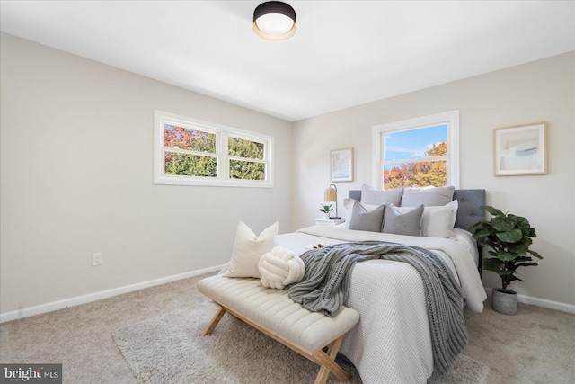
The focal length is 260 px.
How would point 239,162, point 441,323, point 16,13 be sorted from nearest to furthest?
1. point 441,323
2. point 16,13
3. point 239,162

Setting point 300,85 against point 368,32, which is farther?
point 300,85

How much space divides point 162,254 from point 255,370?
204 centimetres

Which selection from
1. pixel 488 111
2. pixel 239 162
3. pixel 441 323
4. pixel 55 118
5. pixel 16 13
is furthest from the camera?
pixel 239 162

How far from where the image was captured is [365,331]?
134cm

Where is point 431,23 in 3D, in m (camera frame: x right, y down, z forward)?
(1.13, -1.32, 2.00)

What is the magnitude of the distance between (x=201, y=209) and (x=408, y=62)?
9.70ft

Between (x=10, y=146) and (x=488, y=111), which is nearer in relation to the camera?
(x=10, y=146)

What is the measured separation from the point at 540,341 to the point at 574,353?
0.17 metres

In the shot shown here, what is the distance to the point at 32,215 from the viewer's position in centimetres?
225

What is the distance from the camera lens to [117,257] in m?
2.71

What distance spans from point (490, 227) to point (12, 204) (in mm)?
4225

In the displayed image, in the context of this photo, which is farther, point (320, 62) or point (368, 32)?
point (320, 62)

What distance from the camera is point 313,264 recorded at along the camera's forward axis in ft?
5.51

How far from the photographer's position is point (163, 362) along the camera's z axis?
1.59 metres

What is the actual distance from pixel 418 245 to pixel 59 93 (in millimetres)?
3452

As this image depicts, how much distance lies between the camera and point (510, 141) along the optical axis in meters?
2.66

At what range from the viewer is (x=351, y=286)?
1469 mm

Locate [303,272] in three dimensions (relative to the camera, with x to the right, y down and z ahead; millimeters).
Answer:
(101, 512, 1637)

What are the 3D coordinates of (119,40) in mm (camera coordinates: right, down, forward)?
(-1471, -1325, 2244)

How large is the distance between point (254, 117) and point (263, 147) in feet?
1.68

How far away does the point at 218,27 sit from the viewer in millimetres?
2061

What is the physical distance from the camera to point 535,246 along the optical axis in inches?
99.5
